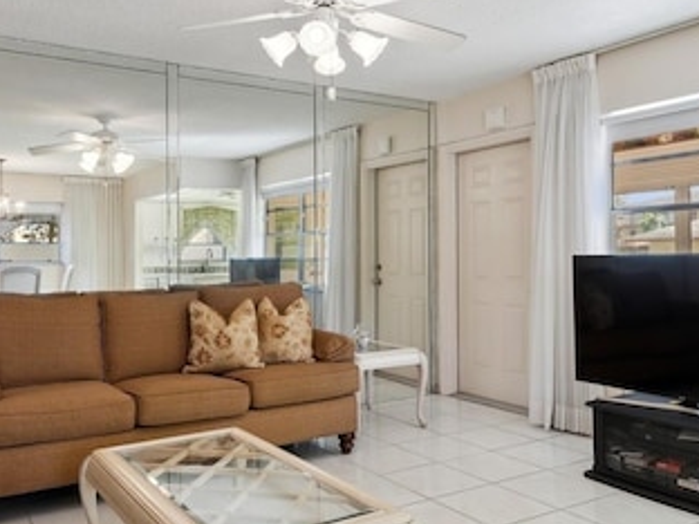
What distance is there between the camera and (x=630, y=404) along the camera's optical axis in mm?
3388

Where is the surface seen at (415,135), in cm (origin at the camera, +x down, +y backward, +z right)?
(-109, -563, 56)

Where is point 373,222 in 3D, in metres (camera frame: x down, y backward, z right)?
(-0.35, -5.82, 0.20)

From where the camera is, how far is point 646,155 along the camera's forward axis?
4.19m

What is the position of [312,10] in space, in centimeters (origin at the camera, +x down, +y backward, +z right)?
(-103, -264, -16)

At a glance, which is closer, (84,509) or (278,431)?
(84,509)

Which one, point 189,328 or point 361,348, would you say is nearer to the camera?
point 189,328

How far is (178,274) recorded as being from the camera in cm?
449

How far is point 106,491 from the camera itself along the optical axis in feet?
7.33

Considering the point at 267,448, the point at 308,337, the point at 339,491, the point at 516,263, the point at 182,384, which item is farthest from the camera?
the point at 516,263

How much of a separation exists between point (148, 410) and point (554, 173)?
299 centimetres

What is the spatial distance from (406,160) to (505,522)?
341 centimetres

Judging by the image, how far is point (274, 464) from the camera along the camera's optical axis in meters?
2.41

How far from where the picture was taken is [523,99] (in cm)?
482

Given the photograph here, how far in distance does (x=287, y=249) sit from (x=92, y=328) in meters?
1.87

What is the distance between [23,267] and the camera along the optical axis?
404 cm

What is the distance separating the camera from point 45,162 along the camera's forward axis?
4076 mm

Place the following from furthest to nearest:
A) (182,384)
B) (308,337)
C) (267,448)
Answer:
(308,337)
(182,384)
(267,448)

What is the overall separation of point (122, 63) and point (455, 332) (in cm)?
336

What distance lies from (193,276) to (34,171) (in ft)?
4.05

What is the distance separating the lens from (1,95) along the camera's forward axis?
3877 mm

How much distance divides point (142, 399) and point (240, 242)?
1882mm
